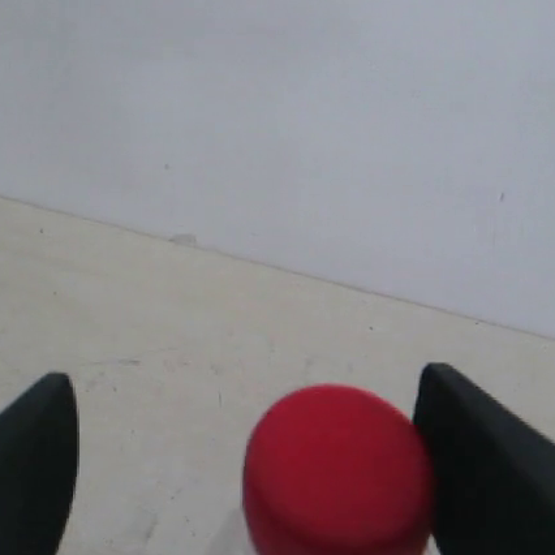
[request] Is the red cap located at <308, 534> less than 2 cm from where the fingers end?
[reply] No
